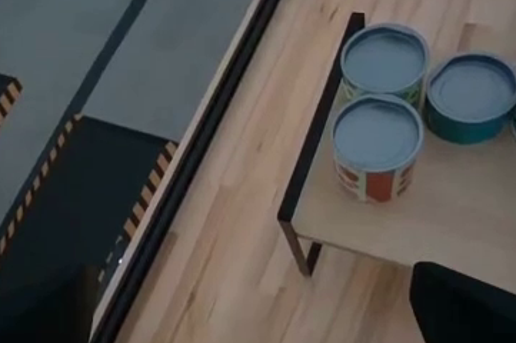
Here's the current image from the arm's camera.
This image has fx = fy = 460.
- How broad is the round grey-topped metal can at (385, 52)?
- ~0.065 m
